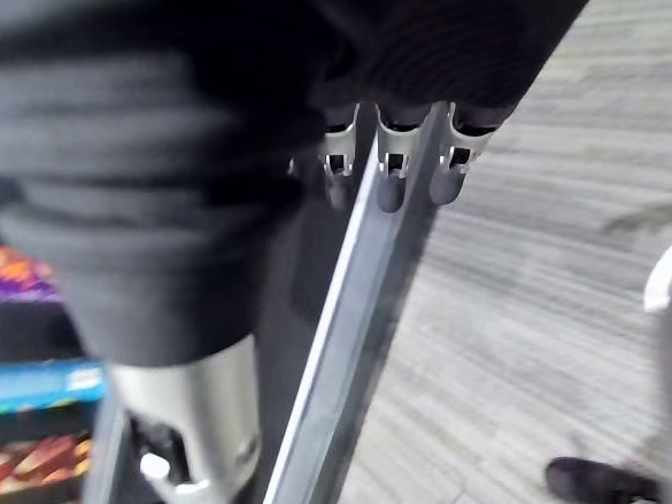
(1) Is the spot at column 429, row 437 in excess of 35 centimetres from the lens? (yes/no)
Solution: Yes.
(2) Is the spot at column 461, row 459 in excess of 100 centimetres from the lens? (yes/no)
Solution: No.
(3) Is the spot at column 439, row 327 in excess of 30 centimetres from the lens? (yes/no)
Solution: Yes.
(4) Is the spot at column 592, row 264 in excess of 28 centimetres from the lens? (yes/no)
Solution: Yes.
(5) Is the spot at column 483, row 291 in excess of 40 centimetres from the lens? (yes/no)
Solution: Yes.
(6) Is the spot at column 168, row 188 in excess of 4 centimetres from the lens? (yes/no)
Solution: Yes.
